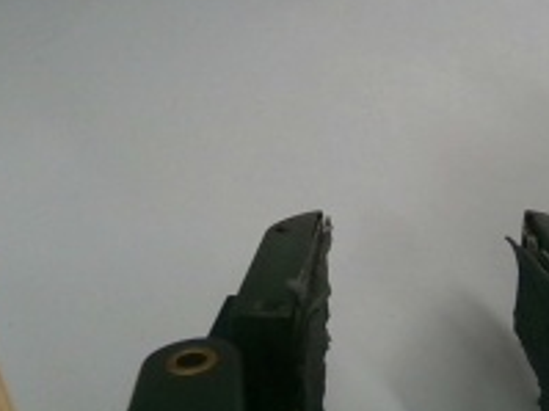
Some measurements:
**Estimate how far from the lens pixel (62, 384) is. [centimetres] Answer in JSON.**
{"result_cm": 14.2}

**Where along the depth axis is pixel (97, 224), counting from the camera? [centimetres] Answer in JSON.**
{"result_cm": 16.7}

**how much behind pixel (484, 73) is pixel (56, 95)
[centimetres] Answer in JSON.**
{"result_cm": 4.2}

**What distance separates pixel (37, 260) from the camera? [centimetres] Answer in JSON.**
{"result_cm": 16.5}

